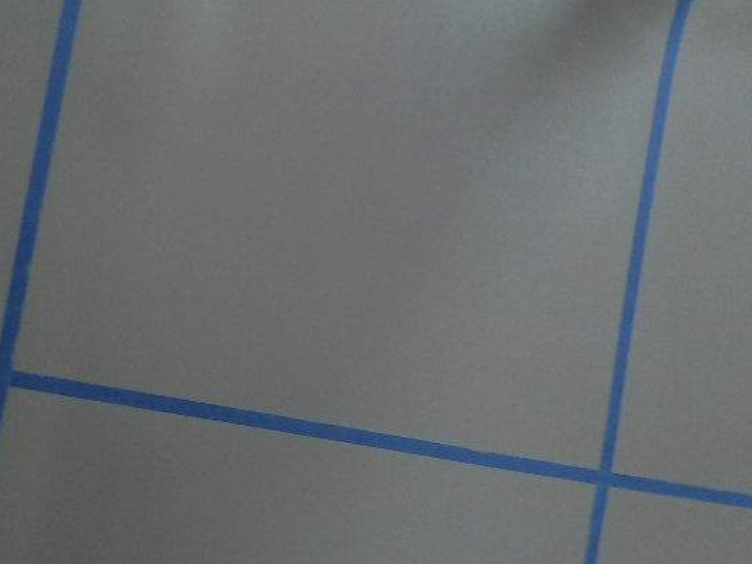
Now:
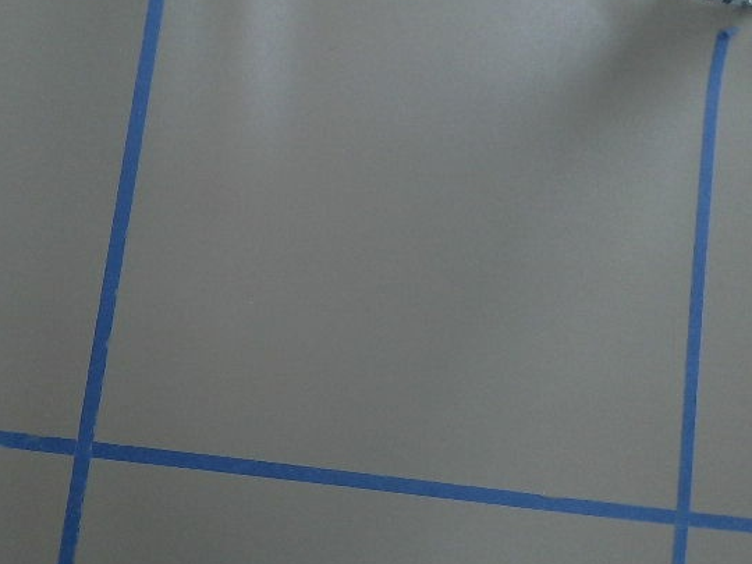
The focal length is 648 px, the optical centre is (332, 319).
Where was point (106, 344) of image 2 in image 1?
[28, 271]
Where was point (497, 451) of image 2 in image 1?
[427, 403]
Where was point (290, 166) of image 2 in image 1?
[232, 96]
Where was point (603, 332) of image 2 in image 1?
[542, 289]
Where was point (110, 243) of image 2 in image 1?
[37, 164]
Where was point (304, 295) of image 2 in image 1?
[239, 233]
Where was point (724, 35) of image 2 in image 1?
out of view
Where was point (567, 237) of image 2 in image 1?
[513, 191]
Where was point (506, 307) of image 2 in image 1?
[446, 258]
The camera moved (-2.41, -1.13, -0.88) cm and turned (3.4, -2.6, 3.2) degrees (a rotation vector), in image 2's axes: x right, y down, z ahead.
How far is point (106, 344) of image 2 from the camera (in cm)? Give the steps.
Same point in image 1: (28, 271)
Lens distortion: small
Without the rotation = (28, 271) rotated by (-3.4, 2.6, -3.2) degrees = (63, 326)
Disparity in x = 63 - 106 = -43 px
Pixels from centre = 63 - 332 = -269 px
Depth = (focal length · move right - pixels from centre · move ahead) / disparity = (648 · (-2.41) - (-269) · (-0.88)) / (-43) = (-1561.68 - 236.72) / (-43) = -1798.4 / (-43) = 41.8 cm
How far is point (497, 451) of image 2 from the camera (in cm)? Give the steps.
Same point in image 1: (427, 403)
Lens distortion: small
Without the rotation = (427, 403) rotated by (-3.4, 2.6, -3.2) degrees = (464, 437)
Disparity in x = 464 - 497 = -33 px
Pixels from centre = 464 - 332 = 132 px
Depth = (focal length · move right - pixels from centre · move ahead) / disparity = (648 · (-2.41) - 132 · (-0.88)) / (-33) = (-1561.68 - (-116.16)) / (-33) = -1445.52 / (-33) = 43.8 cm
